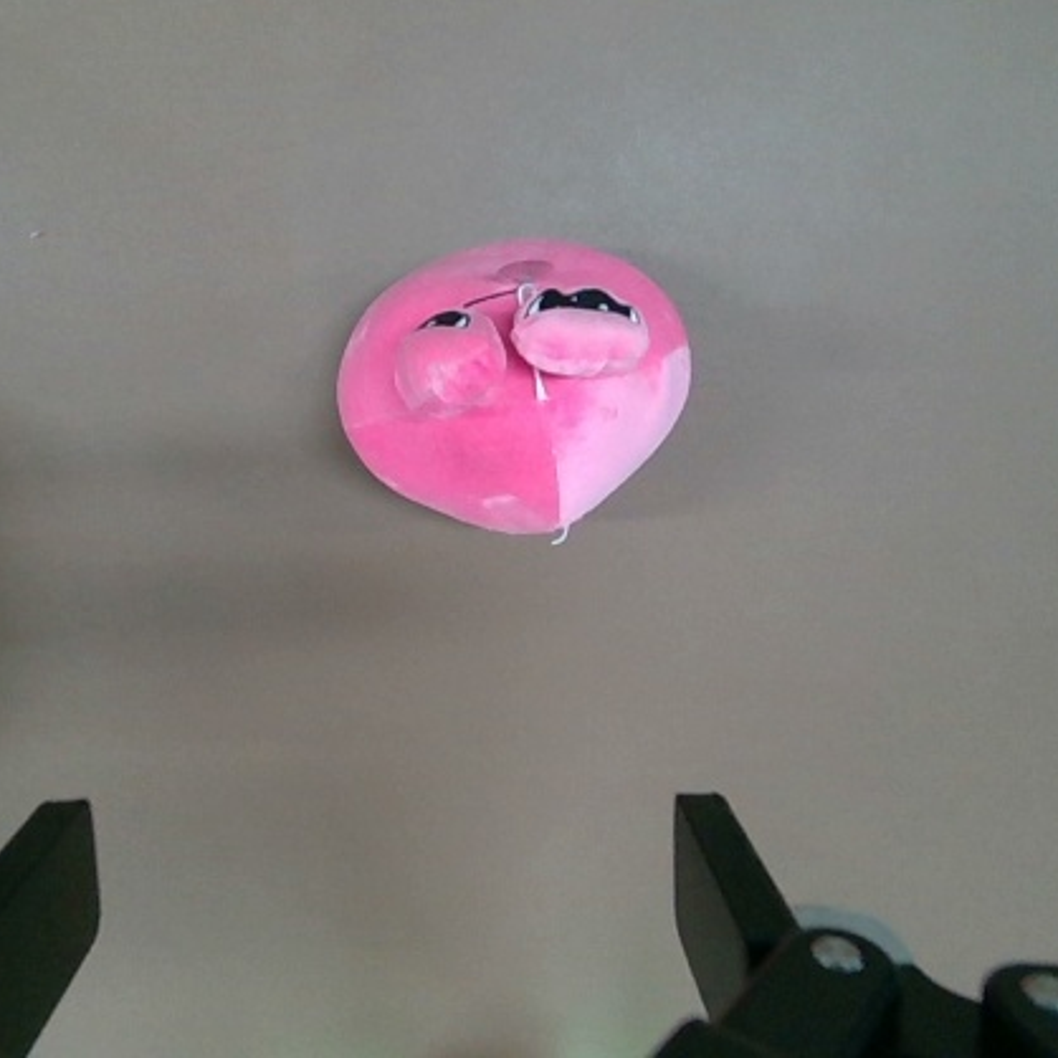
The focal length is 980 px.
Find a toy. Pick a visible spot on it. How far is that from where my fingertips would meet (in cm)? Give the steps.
Where the fingertips would meet: pixel (387, 811), depth: about 16.4 cm
Toy: pixel (515, 388), depth: about 44.2 cm
Forward = object depth - fingertip depth = 44.2 - 16.4 = 27.8 cm
Right of the fingertips: about 3.9 cm
Down from the fingertips: about -8.9 cm
Distance = sqrt(forward^2 + right^2 + down^2) = sqrt(27.8^2 + 3.9^2 + (-8.9)^2) = 29.4 cm
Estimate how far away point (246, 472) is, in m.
0.611
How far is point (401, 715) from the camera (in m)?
0.635
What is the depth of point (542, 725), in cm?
63.1
